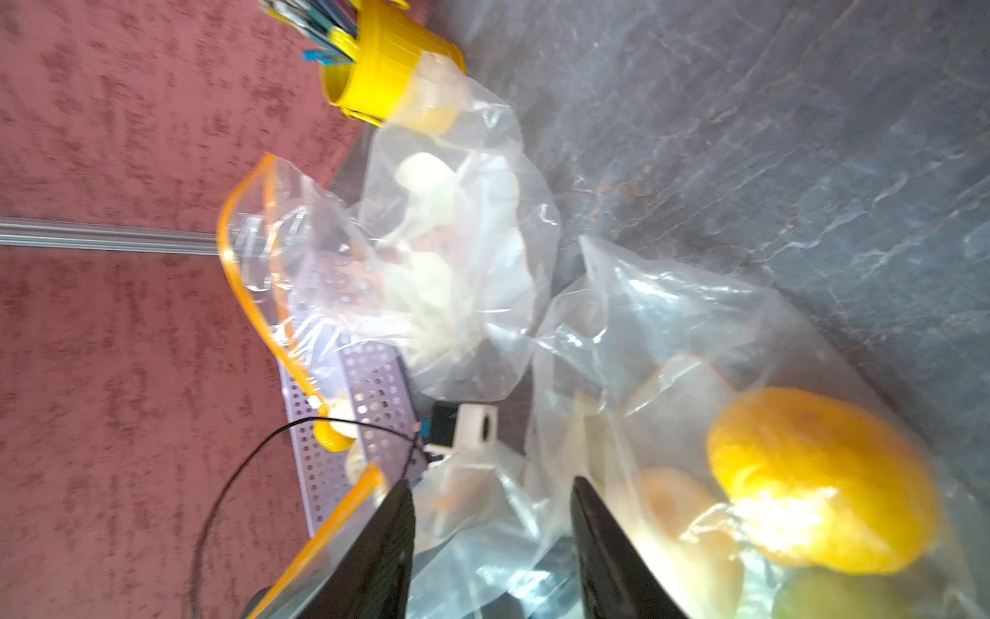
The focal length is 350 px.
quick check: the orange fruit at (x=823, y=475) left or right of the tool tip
Easy: right.
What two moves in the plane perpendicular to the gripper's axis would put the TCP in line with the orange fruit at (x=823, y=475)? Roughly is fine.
Move 13 centimetres to the right and 3 centimetres down.
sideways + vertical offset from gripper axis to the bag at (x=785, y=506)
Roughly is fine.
To center the bag at (x=785, y=506) on the tool axis, the gripper moves 12 centimetres to the right and 4 centimetres down.
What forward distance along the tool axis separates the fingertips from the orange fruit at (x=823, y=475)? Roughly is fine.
The orange fruit at (x=823, y=475): 3 centimetres.
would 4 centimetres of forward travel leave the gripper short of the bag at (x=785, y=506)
No
